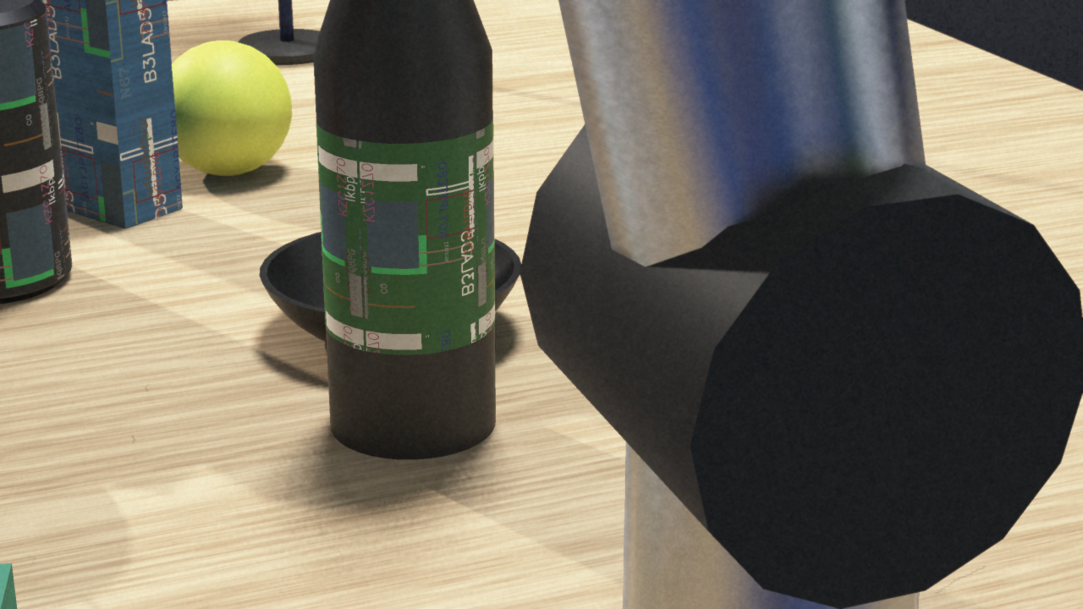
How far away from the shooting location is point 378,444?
2.144ft

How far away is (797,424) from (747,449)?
1.0cm

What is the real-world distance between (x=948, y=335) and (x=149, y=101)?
0.593 m

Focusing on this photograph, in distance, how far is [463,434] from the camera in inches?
25.89

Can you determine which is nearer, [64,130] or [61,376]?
[61,376]

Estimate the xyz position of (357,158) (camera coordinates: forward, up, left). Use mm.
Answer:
(615, 48, 60)

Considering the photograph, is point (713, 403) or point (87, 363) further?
point (87, 363)

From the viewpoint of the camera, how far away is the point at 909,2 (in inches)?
142.73

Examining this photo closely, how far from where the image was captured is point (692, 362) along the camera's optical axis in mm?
326

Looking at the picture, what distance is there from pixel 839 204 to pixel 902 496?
0.193ft

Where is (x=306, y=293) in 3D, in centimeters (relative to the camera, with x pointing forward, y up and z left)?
(76.7, 0.5, 9.6)

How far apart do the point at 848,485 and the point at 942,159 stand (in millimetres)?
655

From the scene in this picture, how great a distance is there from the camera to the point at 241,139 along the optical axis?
90.9 cm

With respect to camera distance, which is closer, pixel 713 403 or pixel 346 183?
pixel 713 403

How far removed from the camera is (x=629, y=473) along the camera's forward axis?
15.24 inches

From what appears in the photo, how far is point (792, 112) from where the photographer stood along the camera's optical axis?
0.324 m

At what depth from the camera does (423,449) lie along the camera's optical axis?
0.653m
